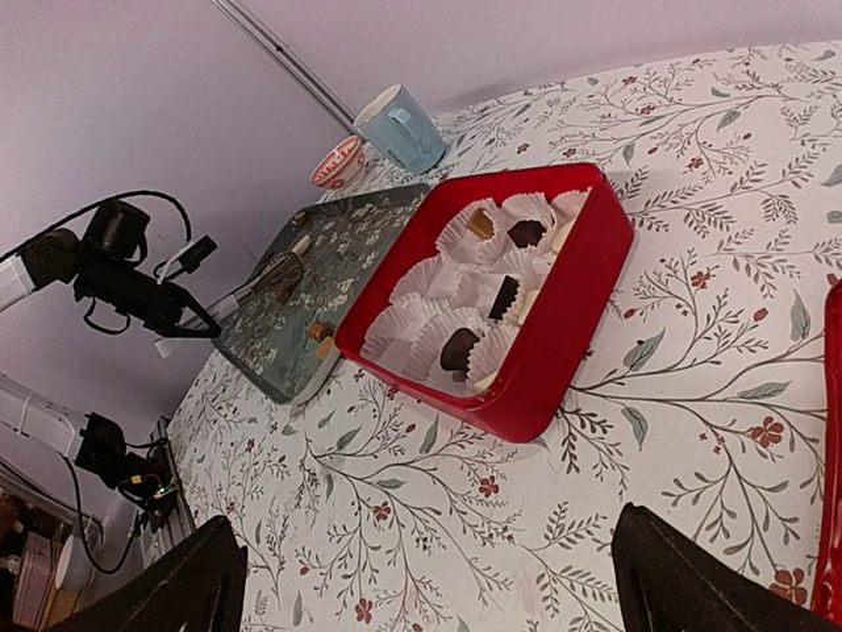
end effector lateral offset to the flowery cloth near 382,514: 1.2 in left.
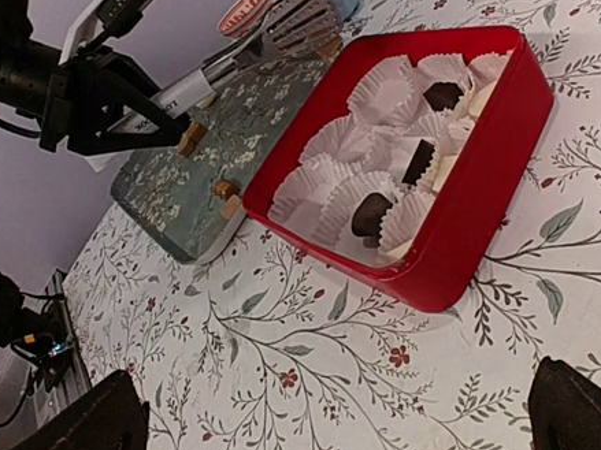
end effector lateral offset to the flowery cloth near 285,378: 1.3 in left.
